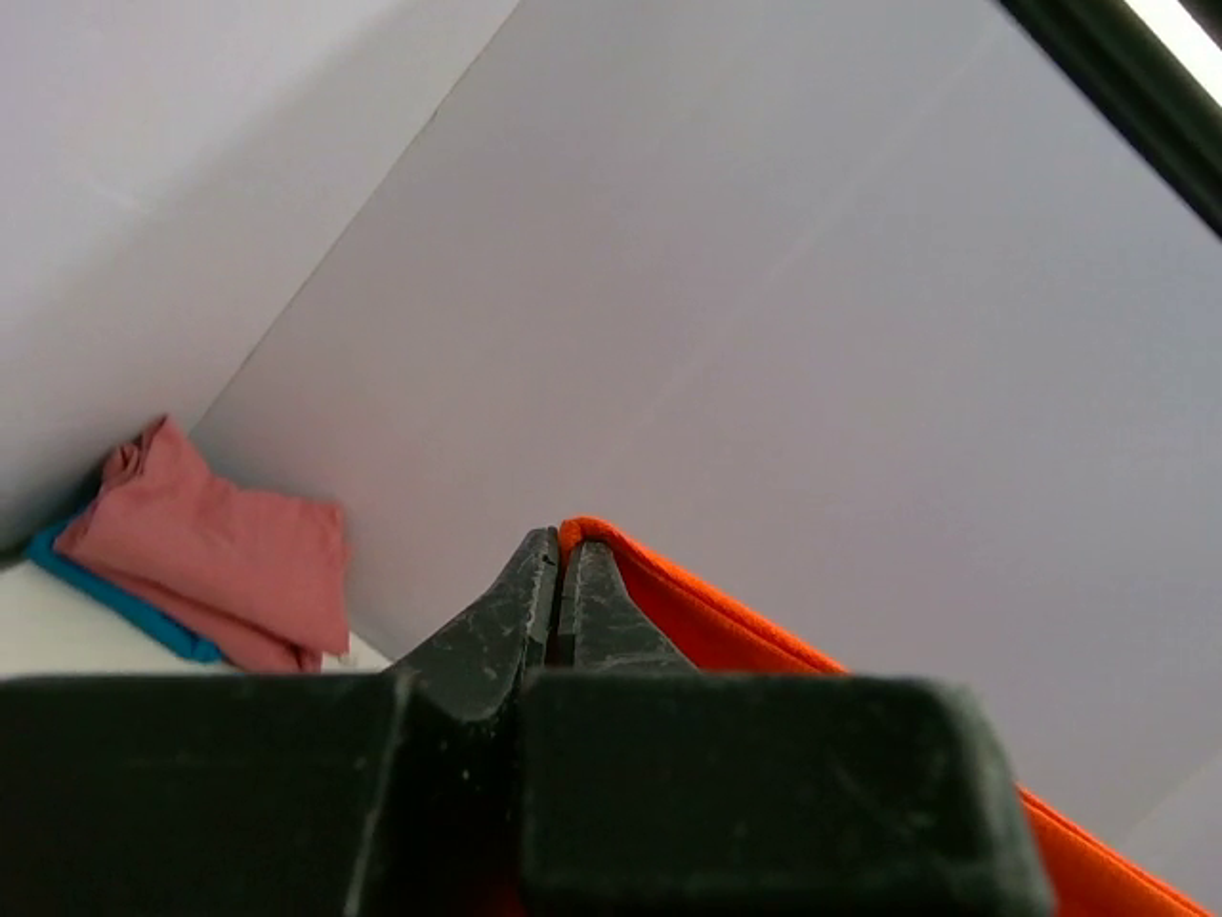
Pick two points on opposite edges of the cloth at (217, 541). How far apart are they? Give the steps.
Physical size: about 26.8 cm
Opposite edges: (103, 469), (346, 623)
Apparent size = sqrt((346 - 103)^2 + (623 - 469)^2) = 288 px
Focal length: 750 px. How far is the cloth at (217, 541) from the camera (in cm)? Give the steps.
Depth = focal length * physical size / apparent size = 750 * 26.8 / 288 = 69.8 cm
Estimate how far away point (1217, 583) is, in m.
0.885
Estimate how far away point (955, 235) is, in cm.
80.5
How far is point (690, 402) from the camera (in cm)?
85.3
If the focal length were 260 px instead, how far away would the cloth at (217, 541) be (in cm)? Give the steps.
Depth = focal length * physical size / apparent size = 260 * 26.8 / 288 = 24.2 cm
